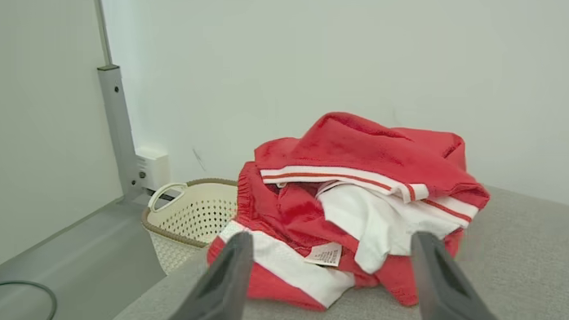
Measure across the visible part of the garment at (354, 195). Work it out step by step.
Actual span ≈ 14.8 cm
Edge pixels: (334, 300), (369, 121)
Apparent span = √((369 - 334)² + (300 - 121)²) = 182 px
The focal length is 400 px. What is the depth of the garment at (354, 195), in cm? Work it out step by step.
Distance = focal length × actual span / apparent span = 400 × 14.8 / 182 = 32.5 cm
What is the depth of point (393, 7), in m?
0.62
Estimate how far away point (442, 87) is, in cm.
63.5
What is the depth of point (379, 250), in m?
0.26
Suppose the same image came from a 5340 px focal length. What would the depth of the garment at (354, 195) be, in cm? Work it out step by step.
Distance = focal length × actual span / apparent span = 5340 × 14.8 / 182 = 434.2 cm
